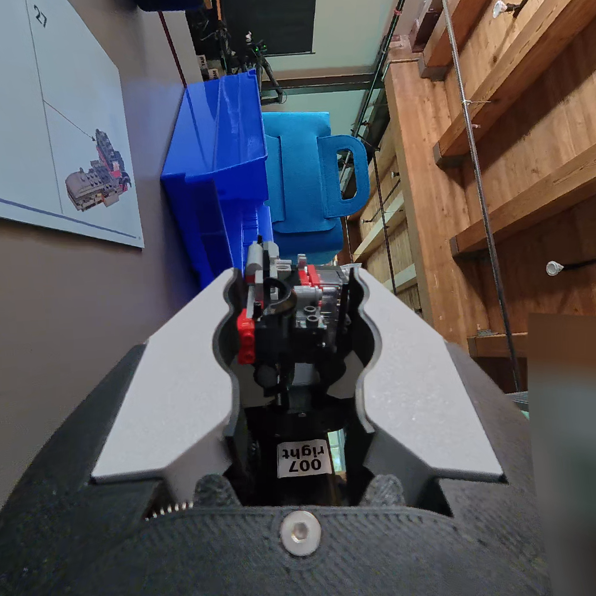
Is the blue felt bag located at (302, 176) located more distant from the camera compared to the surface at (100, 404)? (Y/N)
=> Y.
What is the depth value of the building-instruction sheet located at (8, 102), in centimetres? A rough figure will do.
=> 13 centimetres.
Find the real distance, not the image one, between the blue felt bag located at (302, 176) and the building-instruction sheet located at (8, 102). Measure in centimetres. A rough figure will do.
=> 64 centimetres.
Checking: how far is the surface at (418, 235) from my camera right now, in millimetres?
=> 4187 millimetres.
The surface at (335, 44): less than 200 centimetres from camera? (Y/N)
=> N.
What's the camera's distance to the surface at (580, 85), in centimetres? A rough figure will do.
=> 265 centimetres.
